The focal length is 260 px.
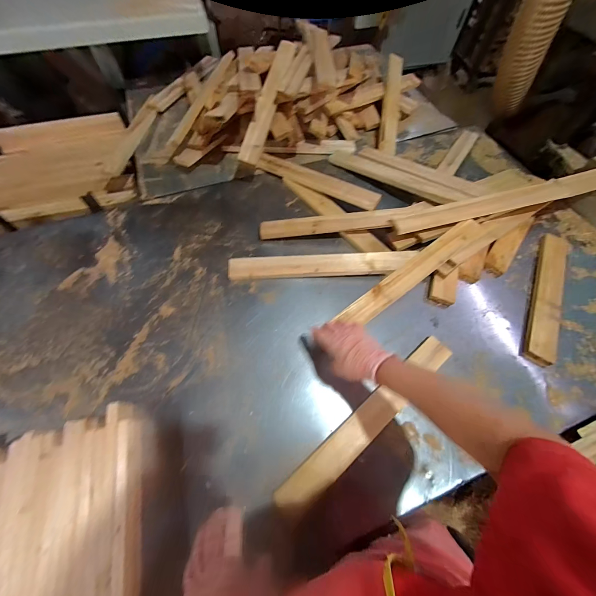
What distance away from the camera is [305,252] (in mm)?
777

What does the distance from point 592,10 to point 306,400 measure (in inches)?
56.13

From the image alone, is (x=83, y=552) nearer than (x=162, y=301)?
Yes

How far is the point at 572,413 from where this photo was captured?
619mm

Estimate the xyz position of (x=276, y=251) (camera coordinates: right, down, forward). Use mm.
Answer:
(-63, -139, 775)

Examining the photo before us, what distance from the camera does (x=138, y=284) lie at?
0.710 m

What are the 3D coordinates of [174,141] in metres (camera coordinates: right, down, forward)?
(-0.413, -0.522, 0.865)

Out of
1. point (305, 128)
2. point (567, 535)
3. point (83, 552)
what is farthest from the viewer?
point (305, 128)

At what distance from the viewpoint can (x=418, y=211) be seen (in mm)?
735

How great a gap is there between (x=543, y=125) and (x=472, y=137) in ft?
1.547

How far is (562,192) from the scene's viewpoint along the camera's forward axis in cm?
77.3

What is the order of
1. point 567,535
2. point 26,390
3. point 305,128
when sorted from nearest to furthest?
1. point 567,535
2. point 26,390
3. point 305,128

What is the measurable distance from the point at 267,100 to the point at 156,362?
2.907 feet

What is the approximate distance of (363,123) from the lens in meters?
1.087

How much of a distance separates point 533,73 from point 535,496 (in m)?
1.398

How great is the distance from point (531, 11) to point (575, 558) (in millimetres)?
1368

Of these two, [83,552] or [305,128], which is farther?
[305,128]

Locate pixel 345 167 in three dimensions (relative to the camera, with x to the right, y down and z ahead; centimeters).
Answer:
(17.1, -47.2, 94.0)

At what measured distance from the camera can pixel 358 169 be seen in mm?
915

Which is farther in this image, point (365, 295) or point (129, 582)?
point (365, 295)

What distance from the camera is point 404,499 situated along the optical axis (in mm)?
513

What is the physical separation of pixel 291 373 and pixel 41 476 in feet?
1.594

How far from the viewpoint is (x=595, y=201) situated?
34.26 inches
